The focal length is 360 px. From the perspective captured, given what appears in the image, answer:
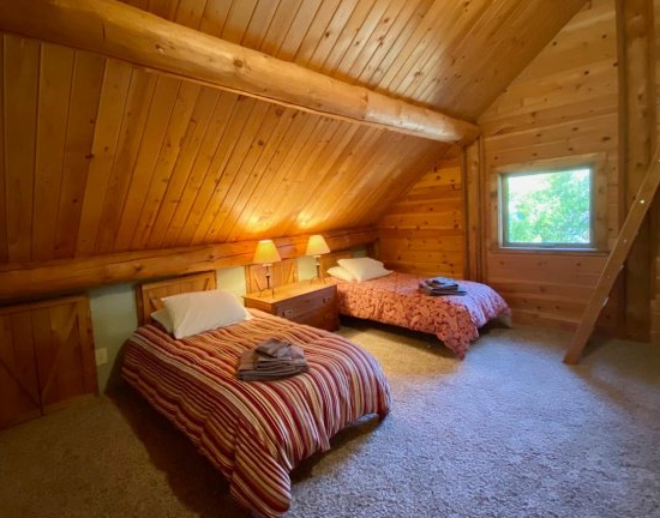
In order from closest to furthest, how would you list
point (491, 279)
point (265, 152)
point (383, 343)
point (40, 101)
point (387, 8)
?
point (40, 101), point (387, 8), point (265, 152), point (383, 343), point (491, 279)

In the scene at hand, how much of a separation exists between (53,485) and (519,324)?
413 cm

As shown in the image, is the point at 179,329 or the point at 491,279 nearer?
the point at 179,329

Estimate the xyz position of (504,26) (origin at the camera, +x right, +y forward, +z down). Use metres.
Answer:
(1.42, 2.95, -1.92)

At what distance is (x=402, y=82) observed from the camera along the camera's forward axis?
292cm

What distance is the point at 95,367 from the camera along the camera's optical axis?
2589 mm

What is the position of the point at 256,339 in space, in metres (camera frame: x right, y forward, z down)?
(-0.51, 2.41, 0.54)

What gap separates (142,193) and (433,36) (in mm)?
2371

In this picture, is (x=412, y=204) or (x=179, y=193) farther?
(x=412, y=204)

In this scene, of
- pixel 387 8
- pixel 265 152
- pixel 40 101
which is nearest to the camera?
pixel 40 101

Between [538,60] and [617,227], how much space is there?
180 cm

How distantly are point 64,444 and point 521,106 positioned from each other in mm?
4814

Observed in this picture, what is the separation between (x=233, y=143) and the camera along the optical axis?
7.72ft

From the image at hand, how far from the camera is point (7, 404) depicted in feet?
7.28

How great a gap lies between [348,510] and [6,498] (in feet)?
5.43

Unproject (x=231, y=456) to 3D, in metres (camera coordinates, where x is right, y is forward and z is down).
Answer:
(-0.45, 1.62, 0.88)

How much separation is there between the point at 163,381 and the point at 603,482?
2335 mm

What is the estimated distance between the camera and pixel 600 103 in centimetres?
339

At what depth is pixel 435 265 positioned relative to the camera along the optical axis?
474 centimetres

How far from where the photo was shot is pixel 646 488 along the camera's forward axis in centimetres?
176

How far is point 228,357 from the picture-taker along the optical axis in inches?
84.2

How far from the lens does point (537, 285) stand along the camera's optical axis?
391 centimetres

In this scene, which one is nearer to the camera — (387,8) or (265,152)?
(387,8)
